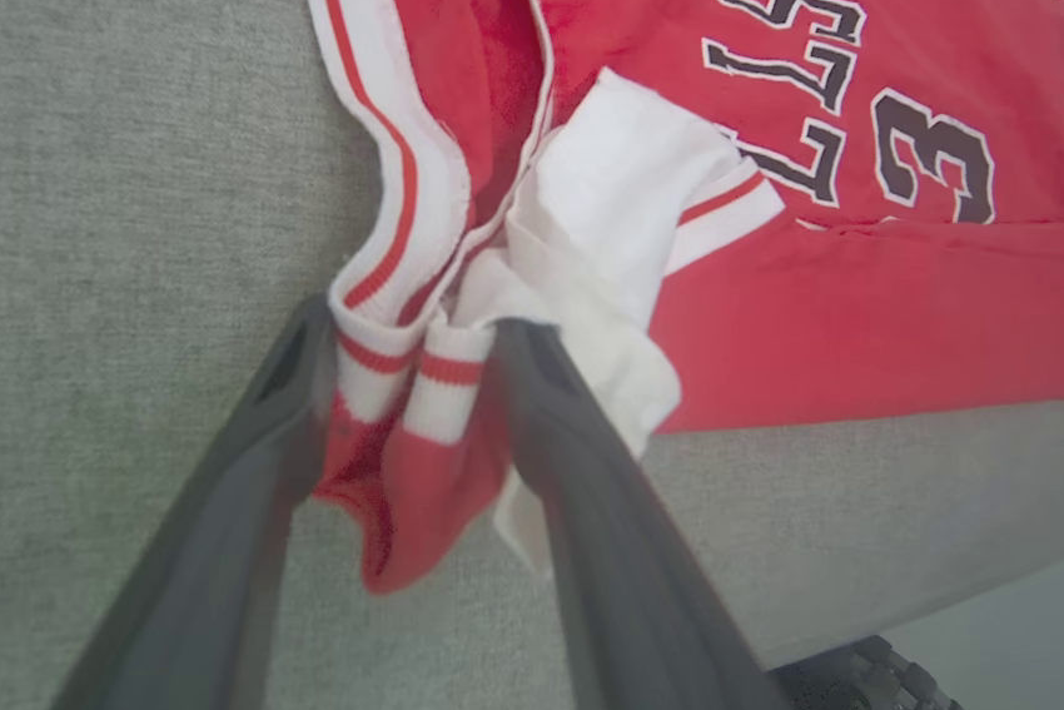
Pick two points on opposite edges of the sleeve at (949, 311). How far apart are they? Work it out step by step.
Real size ≈ 7.1 cm
Endpoints: (944, 225), (956, 408)
Size in the image = sqrt((956 - 944)^2 + (408 - 225)^2) = 183 px
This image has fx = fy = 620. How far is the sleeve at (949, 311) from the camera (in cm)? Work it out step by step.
Distance from the camera = focal length * real size / size in the image = 620 * 7.1 / 183 = 24.1 cm
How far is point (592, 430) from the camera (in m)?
0.08
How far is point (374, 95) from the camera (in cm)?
15.3
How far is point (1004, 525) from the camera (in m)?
0.24
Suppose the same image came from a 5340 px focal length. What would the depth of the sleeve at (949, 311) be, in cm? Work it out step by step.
Distance from the camera = focal length * real size / size in the image = 5340 * 7.1 / 183 = 207.2 cm
